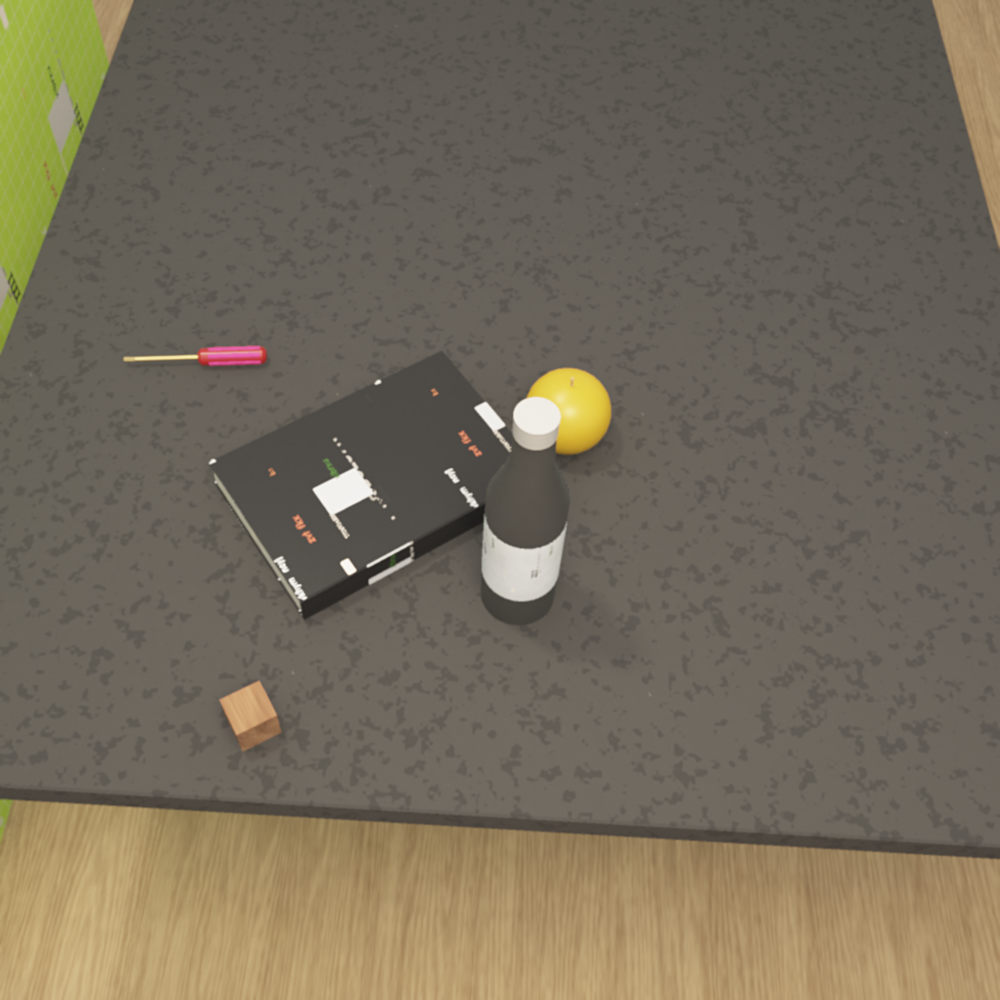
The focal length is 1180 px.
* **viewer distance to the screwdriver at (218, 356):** 105.5cm.
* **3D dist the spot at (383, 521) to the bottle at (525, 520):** 17.5cm.
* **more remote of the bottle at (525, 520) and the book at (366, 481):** The book.
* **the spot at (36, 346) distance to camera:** 107.2cm.
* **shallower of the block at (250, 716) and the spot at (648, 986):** The block at (250, 716).
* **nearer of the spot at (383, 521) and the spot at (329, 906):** The spot at (383, 521).
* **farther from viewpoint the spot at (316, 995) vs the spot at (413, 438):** The spot at (316, 995).
